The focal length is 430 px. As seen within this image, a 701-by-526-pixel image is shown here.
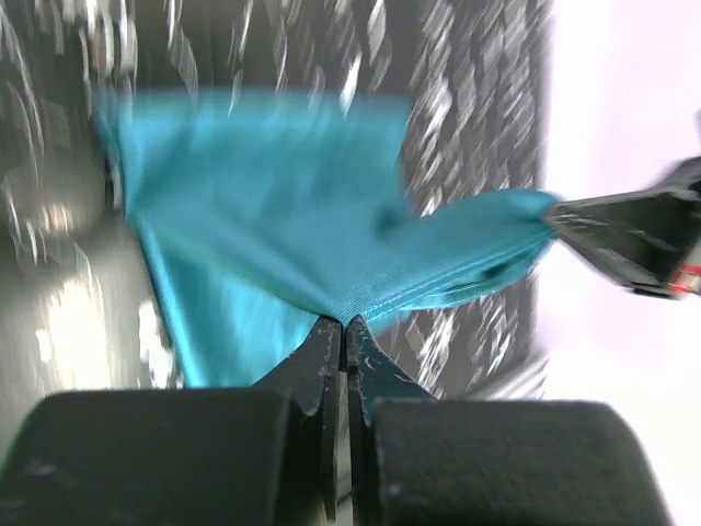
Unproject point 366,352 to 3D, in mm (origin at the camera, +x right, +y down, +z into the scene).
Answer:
(3, 21, 103)

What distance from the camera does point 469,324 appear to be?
54.8cm

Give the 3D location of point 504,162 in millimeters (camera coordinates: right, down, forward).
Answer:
(199, -136, 555)

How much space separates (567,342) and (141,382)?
0.660m

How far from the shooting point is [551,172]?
653 mm

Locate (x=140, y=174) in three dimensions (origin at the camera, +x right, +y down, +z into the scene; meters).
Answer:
(-0.127, -0.055, 0.254)

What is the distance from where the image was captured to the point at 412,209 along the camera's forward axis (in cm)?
44.0

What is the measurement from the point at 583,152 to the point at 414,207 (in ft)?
1.153

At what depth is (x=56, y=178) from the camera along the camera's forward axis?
0.757ft

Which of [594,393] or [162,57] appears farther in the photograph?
[594,393]

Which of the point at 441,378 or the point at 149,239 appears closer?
the point at 149,239

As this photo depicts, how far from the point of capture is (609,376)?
0.672 m

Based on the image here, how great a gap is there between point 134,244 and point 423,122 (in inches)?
11.84

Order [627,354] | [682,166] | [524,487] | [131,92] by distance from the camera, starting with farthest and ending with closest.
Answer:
1. [627,354]
2. [682,166]
3. [131,92]
4. [524,487]

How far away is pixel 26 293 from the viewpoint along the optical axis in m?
0.228

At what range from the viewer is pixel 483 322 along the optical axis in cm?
57.2

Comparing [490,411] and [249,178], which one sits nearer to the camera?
[490,411]

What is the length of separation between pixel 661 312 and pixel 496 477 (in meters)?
0.715

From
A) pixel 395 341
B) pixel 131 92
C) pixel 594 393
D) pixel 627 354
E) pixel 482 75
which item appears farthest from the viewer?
pixel 594 393

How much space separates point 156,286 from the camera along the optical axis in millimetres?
272

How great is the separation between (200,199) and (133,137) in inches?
2.02

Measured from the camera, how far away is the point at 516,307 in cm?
63.3

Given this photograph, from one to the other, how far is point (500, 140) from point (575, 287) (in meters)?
0.289
